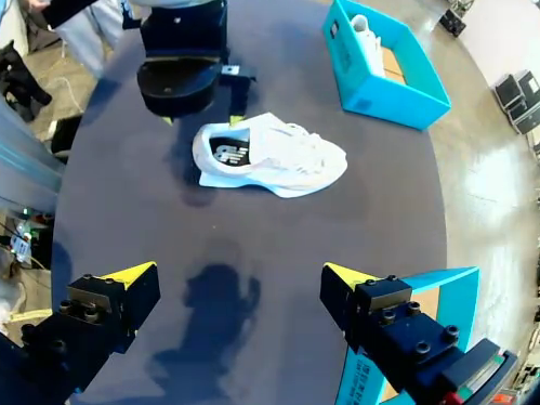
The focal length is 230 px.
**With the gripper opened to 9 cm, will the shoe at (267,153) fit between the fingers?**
No.

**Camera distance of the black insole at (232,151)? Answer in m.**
0.399 m.

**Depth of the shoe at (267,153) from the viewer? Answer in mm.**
350 mm.

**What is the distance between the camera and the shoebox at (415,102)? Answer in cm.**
40.9 cm.

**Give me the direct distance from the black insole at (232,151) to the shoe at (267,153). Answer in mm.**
77 mm.

